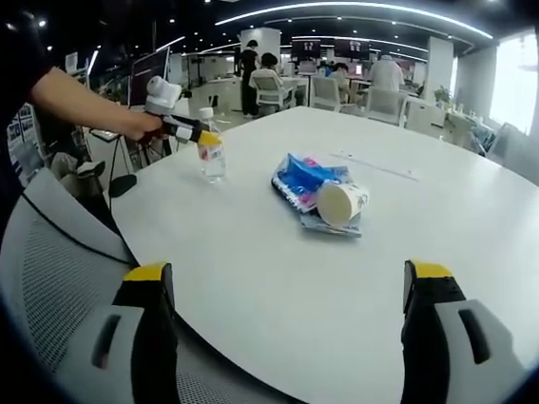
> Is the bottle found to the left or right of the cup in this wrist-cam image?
Left.
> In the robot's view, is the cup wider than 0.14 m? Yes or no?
No.
